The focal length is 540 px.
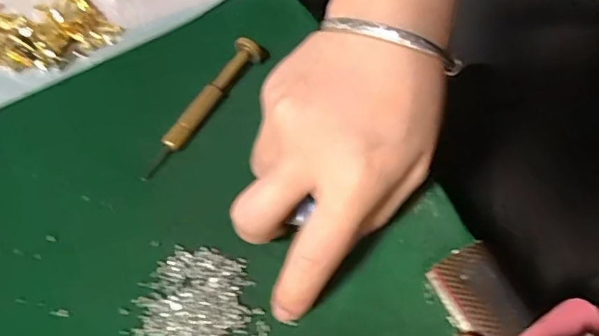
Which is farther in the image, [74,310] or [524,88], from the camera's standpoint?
[524,88]

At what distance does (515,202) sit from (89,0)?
31.7cm

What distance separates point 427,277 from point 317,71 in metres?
0.108

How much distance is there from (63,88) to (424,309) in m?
0.219

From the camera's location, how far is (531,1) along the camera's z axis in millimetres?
1512

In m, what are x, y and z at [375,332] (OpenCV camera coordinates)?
(0.034, 0.073, 0.236)

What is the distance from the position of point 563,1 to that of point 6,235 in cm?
158.5

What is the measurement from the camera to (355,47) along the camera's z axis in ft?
0.703

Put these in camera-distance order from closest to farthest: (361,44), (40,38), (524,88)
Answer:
(361,44) → (40,38) → (524,88)

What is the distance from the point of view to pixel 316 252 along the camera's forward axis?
20.7 centimetres

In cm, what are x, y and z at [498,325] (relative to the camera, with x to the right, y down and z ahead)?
(8.7, 7.0, 23.6)

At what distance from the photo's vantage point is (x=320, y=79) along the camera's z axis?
0.215m

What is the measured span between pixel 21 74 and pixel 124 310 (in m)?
0.147

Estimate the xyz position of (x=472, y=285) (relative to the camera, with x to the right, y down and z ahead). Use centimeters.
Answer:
(7.9, 5.4, 24.4)

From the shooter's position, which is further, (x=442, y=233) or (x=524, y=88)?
(x=524, y=88)

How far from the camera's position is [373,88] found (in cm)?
20.9

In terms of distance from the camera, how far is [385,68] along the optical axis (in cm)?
21.0

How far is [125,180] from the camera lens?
269 mm

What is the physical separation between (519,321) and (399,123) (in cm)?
10.8

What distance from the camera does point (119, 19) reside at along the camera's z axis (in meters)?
0.314

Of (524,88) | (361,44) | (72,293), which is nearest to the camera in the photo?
(361,44)

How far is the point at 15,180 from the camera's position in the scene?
265mm

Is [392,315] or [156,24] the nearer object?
[392,315]
